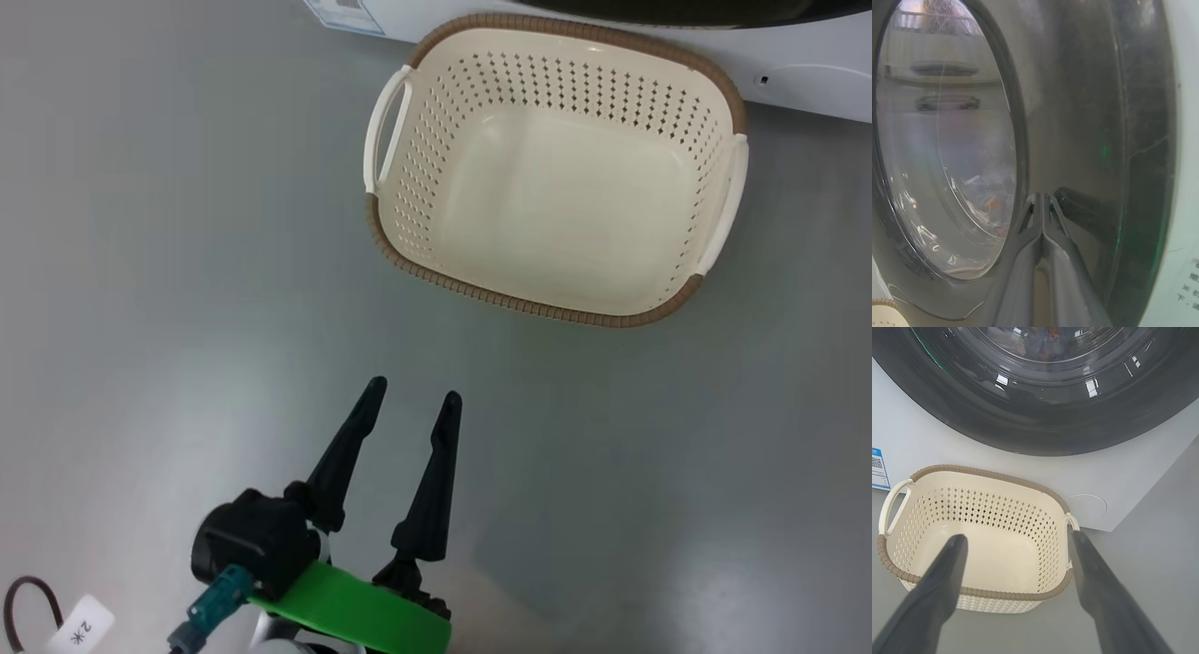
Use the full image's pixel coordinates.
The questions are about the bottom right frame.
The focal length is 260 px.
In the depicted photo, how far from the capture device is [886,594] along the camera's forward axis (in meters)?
0.380

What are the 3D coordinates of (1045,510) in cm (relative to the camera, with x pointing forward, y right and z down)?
(46.5, 1.7, 3.6)

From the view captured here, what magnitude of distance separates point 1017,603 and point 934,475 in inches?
9.44

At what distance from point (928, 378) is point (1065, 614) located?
1.363ft

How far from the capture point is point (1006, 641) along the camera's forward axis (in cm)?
38.3

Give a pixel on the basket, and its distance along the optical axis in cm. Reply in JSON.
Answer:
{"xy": [985, 593], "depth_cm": 30.0}

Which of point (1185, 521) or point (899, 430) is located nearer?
point (899, 430)

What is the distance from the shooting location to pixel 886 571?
0.404 meters

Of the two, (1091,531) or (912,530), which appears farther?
(1091,531)

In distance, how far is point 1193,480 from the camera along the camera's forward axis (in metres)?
0.848

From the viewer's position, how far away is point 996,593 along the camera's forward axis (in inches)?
11.96

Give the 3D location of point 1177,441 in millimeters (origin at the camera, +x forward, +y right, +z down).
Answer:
(392, 216, -74)

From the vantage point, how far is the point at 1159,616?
18.99 inches

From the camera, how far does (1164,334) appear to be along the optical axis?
0.287 m

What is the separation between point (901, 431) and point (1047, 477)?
247mm

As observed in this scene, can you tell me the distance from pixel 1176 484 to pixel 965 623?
0.721 m

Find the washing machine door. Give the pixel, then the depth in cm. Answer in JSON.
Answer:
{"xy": [1057, 435], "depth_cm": 34.3}

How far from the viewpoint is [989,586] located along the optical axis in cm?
43.6
